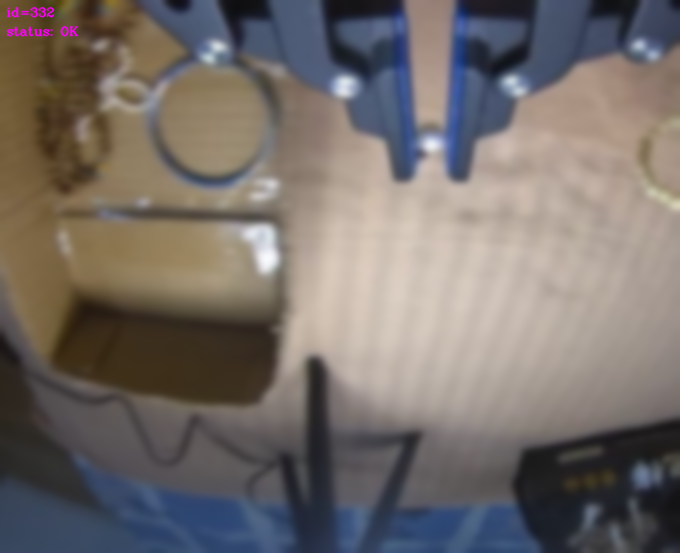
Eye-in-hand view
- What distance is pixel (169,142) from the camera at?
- About 0.208 m
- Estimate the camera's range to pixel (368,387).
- About 0.313 m
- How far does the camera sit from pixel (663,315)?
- About 0.261 m
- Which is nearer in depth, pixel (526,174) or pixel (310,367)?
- Pixel (526,174)
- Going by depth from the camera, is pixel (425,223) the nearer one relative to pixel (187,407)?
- Yes
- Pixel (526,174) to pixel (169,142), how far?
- About 0.195 m
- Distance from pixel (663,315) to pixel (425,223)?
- About 0.212 m
